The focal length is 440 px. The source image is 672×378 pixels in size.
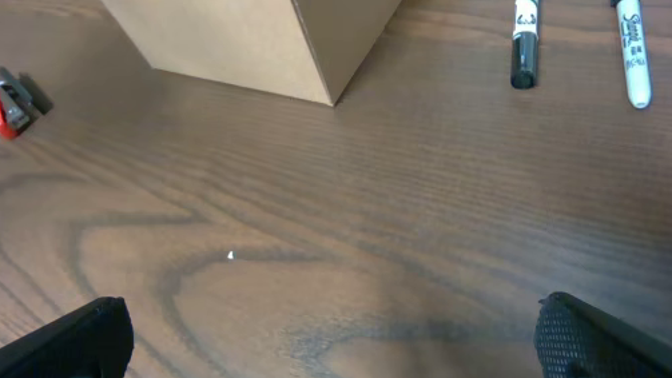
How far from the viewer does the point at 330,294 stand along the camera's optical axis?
22.3cm

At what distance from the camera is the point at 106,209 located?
0.978 ft

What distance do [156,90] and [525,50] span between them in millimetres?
287

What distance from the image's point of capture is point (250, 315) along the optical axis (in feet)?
0.75

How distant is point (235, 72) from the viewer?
31.3 centimetres

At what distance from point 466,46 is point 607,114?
101mm

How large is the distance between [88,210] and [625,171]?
1.087ft

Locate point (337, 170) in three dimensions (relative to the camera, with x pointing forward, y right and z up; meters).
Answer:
(0.266, 0.001, 0.012)

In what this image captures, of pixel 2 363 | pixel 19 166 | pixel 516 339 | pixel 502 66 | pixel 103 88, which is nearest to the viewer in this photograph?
pixel 2 363

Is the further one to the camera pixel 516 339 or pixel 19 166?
pixel 19 166

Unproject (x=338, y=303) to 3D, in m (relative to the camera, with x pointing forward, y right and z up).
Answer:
(0.219, 0.001, -0.057)

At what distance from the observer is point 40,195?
32.3cm

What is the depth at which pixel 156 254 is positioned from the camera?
26.5 cm

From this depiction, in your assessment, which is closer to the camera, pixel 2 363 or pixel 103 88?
pixel 2 363

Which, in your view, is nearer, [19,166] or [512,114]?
[512,114]

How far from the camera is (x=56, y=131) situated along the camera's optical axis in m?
0.36

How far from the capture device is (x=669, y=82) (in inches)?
9.49

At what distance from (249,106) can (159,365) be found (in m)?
0.18

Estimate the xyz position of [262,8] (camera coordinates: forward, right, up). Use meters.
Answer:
(0.238, -0.041, 0.102)

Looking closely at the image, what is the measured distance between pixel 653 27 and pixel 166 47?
33.7cm

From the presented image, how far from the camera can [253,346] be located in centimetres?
21.8

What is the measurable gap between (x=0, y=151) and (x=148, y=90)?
5.63 inches

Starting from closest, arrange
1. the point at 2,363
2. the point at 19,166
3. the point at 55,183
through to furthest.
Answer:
the point at 2,363 < the point at 55,183 < the point at 19,166
